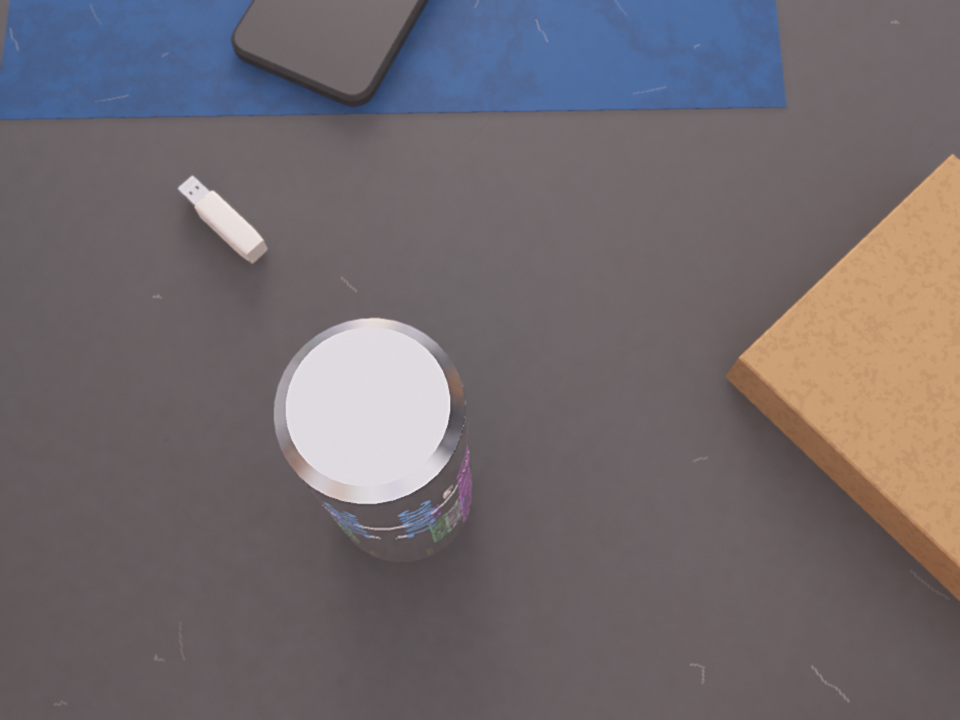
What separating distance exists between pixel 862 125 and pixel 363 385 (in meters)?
0.28

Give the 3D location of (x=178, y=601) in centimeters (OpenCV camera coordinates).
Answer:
(-11.4, 9.1, 42.5)

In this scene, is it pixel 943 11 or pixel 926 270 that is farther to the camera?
pixel 943 11

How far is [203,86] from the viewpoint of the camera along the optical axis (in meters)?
0.49

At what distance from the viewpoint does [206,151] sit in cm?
48.1

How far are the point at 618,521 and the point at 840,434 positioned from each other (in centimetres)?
8.8

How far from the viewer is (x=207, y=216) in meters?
0.46

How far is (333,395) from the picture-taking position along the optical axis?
30.9 cm

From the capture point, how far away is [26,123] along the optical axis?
19.13 inches

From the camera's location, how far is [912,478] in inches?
16.08

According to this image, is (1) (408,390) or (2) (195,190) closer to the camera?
(1) (408,390)

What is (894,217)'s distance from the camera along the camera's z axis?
43.9cm

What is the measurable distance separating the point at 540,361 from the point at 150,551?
0.17 meters

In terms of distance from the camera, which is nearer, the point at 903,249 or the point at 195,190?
the point at 903,249

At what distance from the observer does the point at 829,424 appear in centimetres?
41.5

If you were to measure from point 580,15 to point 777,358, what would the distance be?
18.2cm

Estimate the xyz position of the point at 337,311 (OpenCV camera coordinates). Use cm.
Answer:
(-5.8, -2.0, 45.9)
